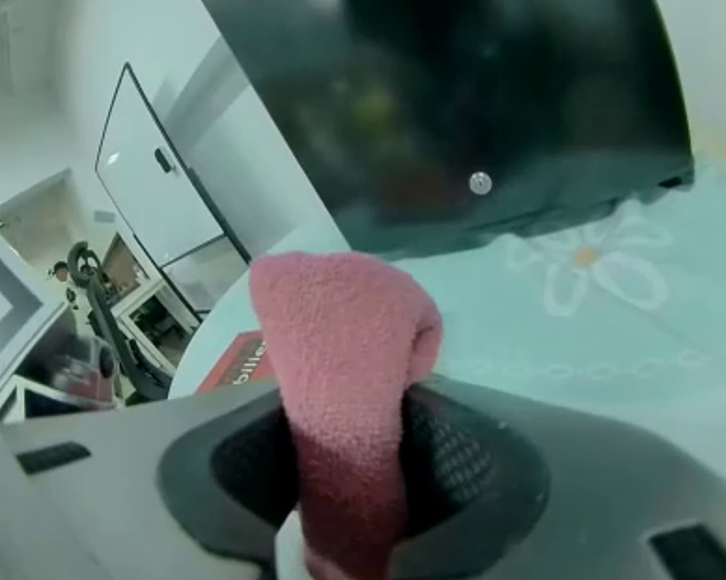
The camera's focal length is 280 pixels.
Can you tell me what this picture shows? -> A gripper holds a pink fuzzy cloth over a pale green flower-patterned table covering, with a large dark glossy object ahead and a whiteboard in the room behind.
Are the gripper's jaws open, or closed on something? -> Closed on something
How much larger is the depth of the spot at <209, 75> than that of the spot at <260, 295>? Use cm. -> around 76.8 cm
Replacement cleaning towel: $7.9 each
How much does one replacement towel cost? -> $7.9
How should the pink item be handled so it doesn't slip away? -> Pinch a thick fold of the soft fabric firmly and lift it slowly.
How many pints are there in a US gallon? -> 8 pints
